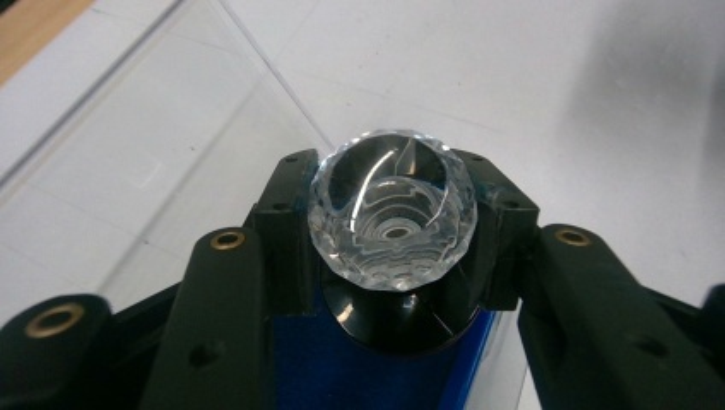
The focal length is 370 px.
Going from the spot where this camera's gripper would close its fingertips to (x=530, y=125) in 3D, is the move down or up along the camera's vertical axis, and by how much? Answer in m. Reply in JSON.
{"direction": "up", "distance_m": 0.035}

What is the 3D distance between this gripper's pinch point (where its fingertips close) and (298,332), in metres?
0.066

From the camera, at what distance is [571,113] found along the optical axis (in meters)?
0.186

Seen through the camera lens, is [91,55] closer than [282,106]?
No

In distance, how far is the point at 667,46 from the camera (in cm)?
19.9

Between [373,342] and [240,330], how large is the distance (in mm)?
49

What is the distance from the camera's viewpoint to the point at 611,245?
156 mm

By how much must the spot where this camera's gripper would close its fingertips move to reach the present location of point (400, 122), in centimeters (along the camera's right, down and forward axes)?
(1.5, -3.9, 8.4)

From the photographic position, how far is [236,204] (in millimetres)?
180

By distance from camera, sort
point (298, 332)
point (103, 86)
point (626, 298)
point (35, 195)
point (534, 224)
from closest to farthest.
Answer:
point (626, 298) → point (534, 224) → point (298, 332) → point (35, 195) → point (103, 86)

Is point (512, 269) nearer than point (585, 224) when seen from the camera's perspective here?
Yes

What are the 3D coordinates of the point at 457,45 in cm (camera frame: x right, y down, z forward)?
(5.4, -9.2, 21.2)

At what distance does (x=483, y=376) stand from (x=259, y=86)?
18.4 centimetres

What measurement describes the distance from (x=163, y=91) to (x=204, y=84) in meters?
0.025

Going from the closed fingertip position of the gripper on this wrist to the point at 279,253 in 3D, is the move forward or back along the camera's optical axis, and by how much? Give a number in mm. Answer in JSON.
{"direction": "back", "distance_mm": 26}

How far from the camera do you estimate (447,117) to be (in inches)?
7.53

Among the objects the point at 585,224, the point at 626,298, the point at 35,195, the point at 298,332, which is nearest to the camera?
the point at 626,298

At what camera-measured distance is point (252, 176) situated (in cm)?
18.6

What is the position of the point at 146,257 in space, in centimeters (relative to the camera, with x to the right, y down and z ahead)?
(-10.1, 2.4, 17.2)

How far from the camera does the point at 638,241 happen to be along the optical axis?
0.156m

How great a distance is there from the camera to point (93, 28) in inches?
9.66

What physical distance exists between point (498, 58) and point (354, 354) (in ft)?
0.563

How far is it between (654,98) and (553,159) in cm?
6.6

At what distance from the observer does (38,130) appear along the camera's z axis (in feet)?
0.693

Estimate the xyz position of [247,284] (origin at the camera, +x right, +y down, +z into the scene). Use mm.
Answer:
(-20, 14, 65)

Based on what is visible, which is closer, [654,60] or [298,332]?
[298,332]

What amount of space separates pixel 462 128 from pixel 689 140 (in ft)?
0.346
